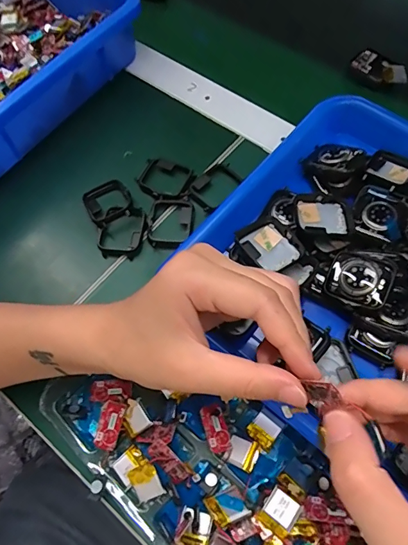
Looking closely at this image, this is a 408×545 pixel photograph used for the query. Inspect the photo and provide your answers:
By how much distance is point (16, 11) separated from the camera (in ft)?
1.53

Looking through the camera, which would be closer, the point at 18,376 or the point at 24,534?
the point at 18,376

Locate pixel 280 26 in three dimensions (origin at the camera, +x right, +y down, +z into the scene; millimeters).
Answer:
(276, -884, 1526)

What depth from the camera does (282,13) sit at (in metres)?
1.49

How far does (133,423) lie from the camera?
28.0cm

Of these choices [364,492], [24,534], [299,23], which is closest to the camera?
[364,492]

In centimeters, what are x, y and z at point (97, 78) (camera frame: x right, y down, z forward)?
(-10.2, -18.6, 40.7)

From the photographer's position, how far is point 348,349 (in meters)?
0.28

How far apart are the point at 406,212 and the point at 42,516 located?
0.44m

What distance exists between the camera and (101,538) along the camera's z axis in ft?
1.40

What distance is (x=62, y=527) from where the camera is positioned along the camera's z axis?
0.42 meters

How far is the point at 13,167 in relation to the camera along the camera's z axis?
0.41 m

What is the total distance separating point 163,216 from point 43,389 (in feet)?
0.54

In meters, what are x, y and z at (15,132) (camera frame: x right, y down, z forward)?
(-0.163, -0.120, 0.366)

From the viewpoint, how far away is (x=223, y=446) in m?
0.27

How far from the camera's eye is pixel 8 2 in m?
0.47

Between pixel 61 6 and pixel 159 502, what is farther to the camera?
pixel 61 6

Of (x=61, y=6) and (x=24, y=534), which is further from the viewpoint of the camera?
(x=61, y=6)

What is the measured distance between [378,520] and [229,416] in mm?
137

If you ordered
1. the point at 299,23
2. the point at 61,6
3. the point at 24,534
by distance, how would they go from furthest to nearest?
the point at 299,23, the point at 61,6, the point at 24,534

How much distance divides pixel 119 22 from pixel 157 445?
14.13 inches

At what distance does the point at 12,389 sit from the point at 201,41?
0.44 metres

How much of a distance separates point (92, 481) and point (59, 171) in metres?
0.32
